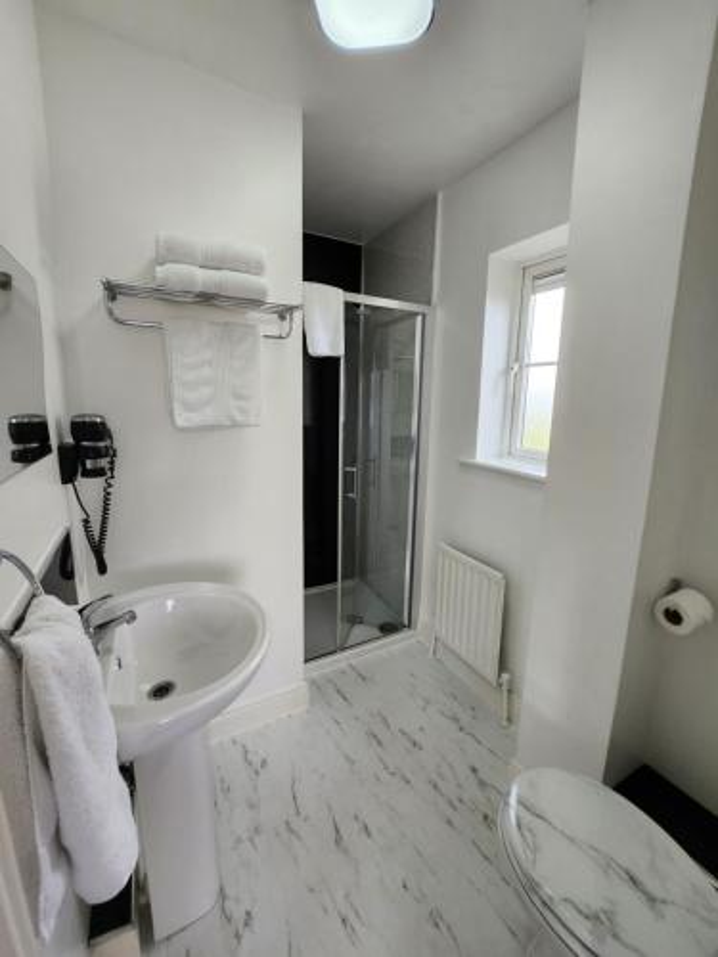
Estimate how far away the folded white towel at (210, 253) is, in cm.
136.5
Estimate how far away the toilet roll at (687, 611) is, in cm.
113.0
